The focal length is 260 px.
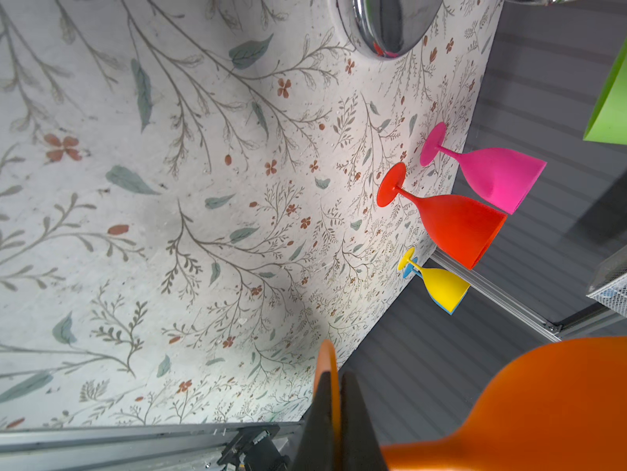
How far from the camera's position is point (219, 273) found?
0.27 m

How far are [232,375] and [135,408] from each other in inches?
4.85

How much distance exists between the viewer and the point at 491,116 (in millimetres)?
539

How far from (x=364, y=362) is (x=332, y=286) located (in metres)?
0.54

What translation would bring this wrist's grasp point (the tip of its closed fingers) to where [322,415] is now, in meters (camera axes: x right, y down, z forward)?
(-0.005, -0.005, -0.021)

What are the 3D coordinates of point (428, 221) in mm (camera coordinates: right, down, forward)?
(168, -18, 367)

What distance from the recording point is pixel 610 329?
624 millimetres

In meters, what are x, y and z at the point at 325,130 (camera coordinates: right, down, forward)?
(0.014, -0.099, 0.266)

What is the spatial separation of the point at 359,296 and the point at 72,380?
48.9cm

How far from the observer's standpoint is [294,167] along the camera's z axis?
0.26m

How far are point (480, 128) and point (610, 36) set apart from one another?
241 millimetres

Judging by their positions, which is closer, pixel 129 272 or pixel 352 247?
pixel 129 272

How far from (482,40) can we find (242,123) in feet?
1.37

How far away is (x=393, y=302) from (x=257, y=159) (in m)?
0.86

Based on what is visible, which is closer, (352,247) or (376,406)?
(352,247)

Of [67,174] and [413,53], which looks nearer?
[67,174]

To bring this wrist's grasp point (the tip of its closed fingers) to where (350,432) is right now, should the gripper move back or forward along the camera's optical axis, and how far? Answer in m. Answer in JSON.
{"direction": "back", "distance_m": 0.028}

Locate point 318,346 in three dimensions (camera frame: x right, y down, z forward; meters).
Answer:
(0.014, 0.230, 0.585)

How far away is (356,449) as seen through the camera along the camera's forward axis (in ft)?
0.20

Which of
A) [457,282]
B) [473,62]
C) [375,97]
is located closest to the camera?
[375,97]

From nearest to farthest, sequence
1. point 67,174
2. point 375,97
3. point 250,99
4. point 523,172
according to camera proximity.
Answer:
point 67,174 < point 250,99 < point 375,97 < point 523,172

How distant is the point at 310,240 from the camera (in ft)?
1.15

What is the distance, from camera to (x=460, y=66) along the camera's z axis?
38.2cm

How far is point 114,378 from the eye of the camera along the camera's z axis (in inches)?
9.84

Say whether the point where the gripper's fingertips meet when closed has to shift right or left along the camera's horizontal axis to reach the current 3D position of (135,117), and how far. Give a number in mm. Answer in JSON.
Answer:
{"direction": "left", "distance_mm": 109}

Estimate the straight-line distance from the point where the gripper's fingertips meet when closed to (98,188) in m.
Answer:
0.17

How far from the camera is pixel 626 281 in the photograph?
402 millimetres
